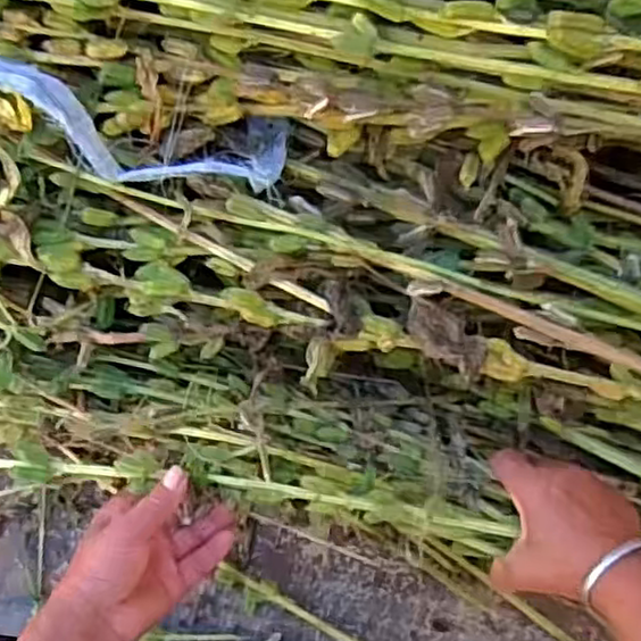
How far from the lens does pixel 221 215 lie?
49.3 cm

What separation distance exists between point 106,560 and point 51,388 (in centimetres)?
14.7

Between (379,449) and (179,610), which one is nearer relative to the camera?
(379,449)

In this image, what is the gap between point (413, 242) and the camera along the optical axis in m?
0.507

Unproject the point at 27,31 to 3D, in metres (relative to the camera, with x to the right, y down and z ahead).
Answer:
(-0.178, -0.175, 0.470)

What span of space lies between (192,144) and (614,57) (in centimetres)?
24.9

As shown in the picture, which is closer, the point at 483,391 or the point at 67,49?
the point at 67,49

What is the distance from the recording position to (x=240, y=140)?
1.638 ft

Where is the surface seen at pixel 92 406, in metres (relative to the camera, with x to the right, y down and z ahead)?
(-0.170, 0.064, 0.565)

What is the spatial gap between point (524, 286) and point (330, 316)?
0.456ft

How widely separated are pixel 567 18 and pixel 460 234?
14.0 cm

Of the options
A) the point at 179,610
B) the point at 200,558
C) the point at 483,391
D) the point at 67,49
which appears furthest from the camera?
the point at 179,610

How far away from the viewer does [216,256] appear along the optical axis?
504mm

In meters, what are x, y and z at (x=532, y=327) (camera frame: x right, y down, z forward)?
(0.138, 0.005, 0.507)

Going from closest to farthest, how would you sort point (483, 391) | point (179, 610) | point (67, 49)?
1. point (67, 49)
2. point (483, 391)
3. point (179, 610)

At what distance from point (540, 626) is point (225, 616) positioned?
286mm

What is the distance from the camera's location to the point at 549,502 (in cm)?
49.0

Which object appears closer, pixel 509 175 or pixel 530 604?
pixel 509 175

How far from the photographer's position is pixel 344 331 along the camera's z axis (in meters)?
0.501

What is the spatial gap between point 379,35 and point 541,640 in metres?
0.549

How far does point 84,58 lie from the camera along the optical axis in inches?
18.42

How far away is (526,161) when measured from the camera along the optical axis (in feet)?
1.700

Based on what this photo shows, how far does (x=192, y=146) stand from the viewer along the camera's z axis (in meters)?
0.489
